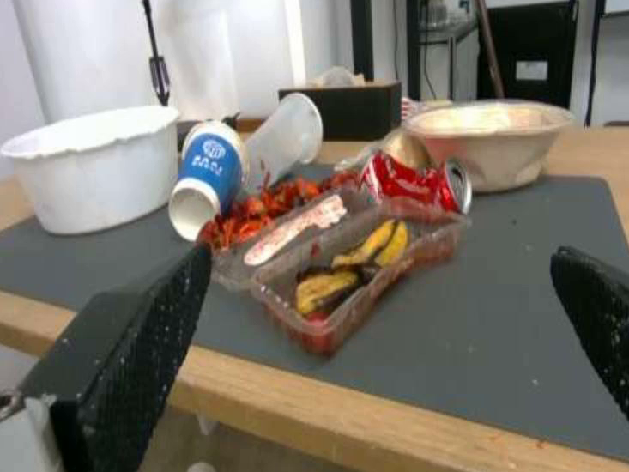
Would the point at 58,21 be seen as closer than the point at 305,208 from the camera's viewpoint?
No

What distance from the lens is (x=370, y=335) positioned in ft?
1.039

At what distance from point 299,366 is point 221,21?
0.811m

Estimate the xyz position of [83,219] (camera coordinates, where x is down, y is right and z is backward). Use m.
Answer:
(-0.016, -0.293, -0.548)

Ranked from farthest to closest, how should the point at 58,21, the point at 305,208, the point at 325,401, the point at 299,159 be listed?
the point at 58,21 → the point at 299,159 → the point at 305,208 → the point at 325,401

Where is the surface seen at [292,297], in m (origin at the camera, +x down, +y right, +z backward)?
(0.039, -0.019, -0.356)

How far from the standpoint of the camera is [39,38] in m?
1.230

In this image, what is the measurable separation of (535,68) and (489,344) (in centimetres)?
260.2

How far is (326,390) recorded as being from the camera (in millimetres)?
279

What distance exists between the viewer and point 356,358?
0.300m

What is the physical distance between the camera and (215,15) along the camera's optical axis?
0.960 m

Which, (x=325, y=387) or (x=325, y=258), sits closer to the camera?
(x=325, y=387)

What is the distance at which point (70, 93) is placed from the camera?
1249 millimetres

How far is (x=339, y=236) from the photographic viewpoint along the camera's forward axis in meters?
0.401

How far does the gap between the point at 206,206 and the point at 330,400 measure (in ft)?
0.895

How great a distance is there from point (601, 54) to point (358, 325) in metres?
2.722

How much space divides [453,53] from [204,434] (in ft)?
4.773

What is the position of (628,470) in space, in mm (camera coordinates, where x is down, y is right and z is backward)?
(89, 159, -198)

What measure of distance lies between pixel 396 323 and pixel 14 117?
4.383 feet

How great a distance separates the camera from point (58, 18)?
3.859 feet

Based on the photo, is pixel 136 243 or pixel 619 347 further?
pixel 136 243

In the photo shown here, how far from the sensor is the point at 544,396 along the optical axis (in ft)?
0.799

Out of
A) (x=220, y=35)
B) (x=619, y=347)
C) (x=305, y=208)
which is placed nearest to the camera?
(x=619, y=347)
